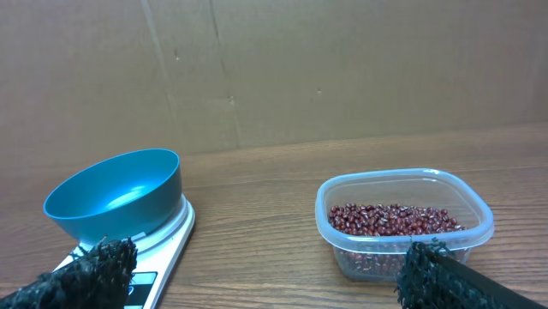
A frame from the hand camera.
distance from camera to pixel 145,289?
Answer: roughly 30.0cm
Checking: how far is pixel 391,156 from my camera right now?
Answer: roughly 51.1cm
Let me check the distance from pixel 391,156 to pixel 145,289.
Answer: roughly 43.9cm
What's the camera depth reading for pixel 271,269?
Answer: roughly 32.3cm
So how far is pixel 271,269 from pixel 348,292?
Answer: roughly 8.9cm
